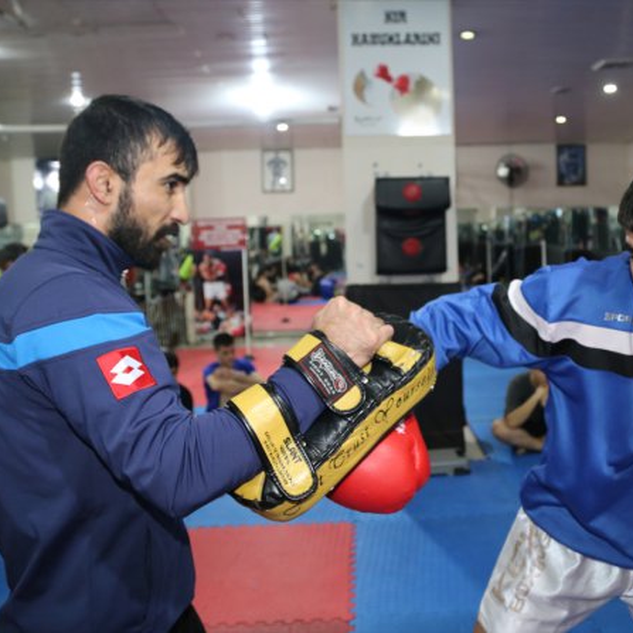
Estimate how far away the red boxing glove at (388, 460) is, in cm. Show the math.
Endpoints: (416, 418), (334, 503)
Physical span: about 23.5 cm
Span in the image = sqrt((416 - 334)^2 + (503 - 418)^2) = 118 px
Focal length: about 700 px
Distance from the camera = focal length * physical span / span in the image = 700 * 23.5 / 118 = 139.4 cm
